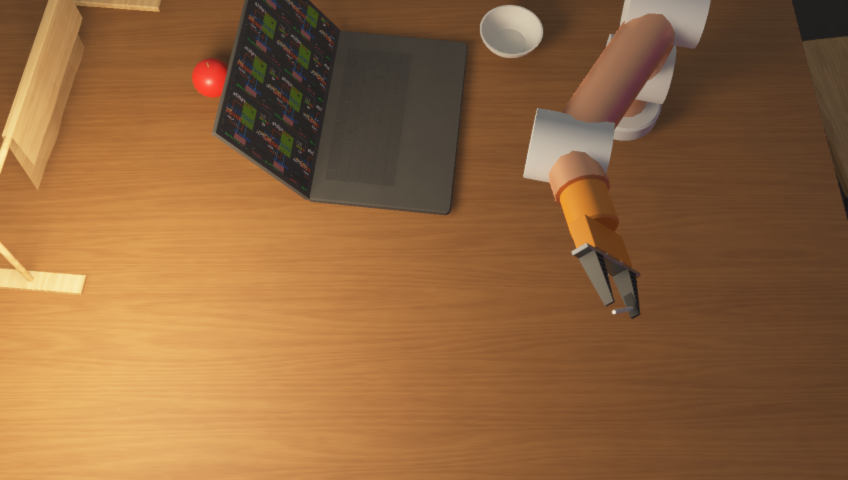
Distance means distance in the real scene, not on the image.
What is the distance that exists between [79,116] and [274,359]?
55.3cm

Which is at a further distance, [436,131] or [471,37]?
[471,37]

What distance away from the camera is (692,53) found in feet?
5.18

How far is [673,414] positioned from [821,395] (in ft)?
0.73

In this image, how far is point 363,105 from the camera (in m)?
1.50

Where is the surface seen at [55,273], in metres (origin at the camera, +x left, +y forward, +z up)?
(0.559, 1.364, -0.051)

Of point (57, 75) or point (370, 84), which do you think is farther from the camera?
point (370, 84)

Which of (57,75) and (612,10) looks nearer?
(57,75)

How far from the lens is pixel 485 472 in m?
1.25

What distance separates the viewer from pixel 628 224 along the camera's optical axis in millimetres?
1428

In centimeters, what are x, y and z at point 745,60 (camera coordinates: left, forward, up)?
(-56.2, 157.3, 31.4)

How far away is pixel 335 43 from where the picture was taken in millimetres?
1556

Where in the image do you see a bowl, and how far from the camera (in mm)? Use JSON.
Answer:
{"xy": [511, 31], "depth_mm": 1589}

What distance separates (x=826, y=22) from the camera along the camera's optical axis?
8.977ft

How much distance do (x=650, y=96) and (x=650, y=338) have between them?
1.226 feet

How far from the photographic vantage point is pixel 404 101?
1.51 metres

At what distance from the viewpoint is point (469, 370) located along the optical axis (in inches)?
51.90

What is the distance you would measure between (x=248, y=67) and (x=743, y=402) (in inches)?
34.73
